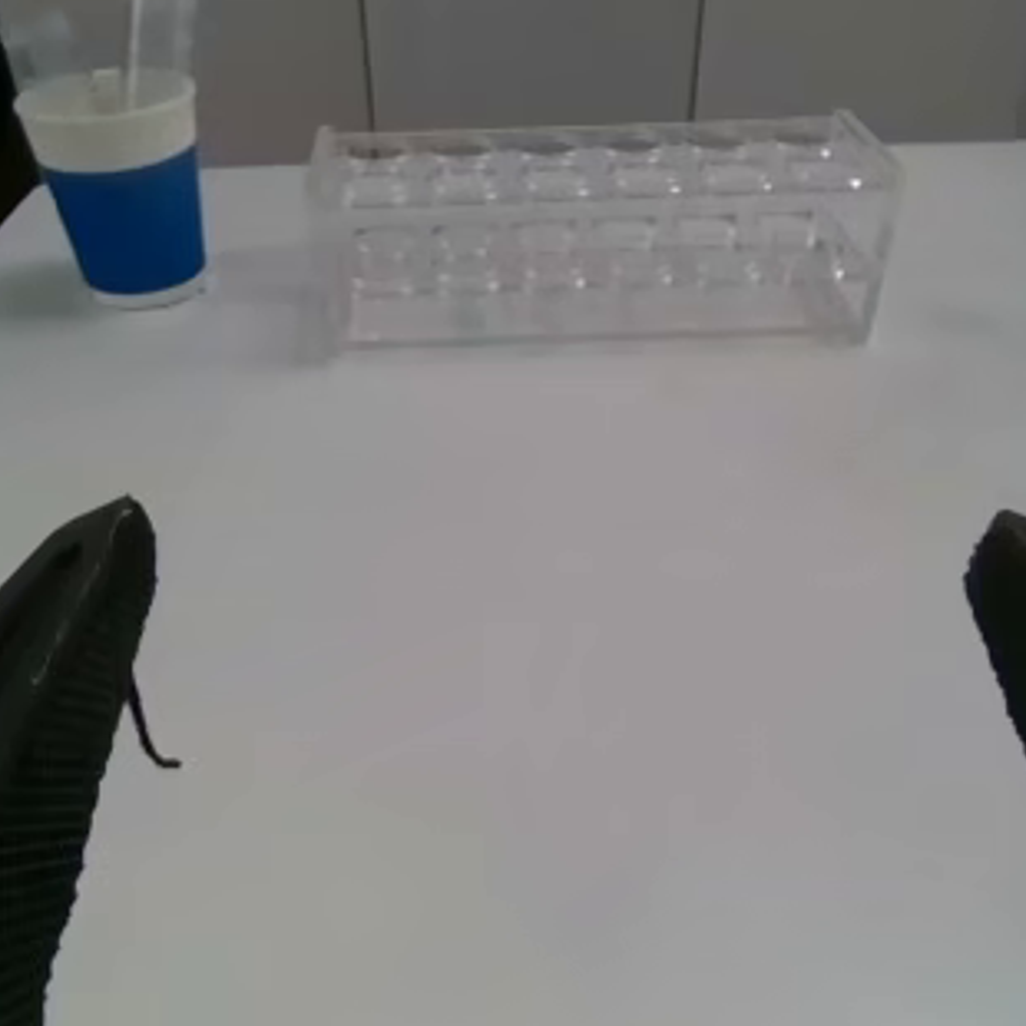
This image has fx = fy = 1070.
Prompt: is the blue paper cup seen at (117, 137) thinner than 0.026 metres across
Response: No

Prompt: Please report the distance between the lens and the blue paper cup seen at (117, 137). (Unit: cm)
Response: 44.9

